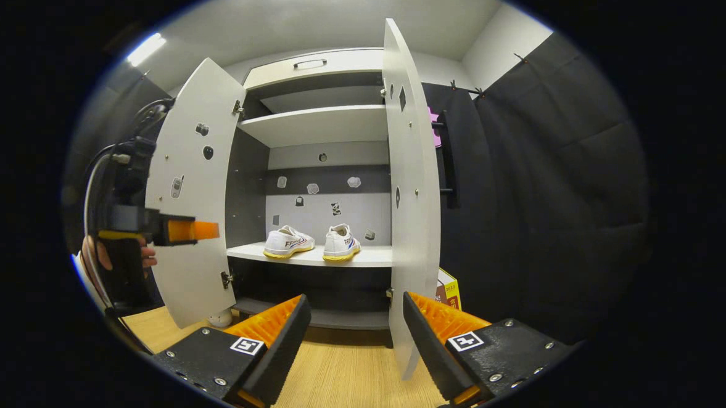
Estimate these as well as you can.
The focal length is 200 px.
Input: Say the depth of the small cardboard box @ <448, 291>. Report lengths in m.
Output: About 0.460 meters
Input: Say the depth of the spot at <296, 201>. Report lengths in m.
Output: About 0.734 meters
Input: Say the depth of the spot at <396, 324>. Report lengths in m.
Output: About 0.319 meters
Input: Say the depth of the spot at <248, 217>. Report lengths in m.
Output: About 0.602 meters
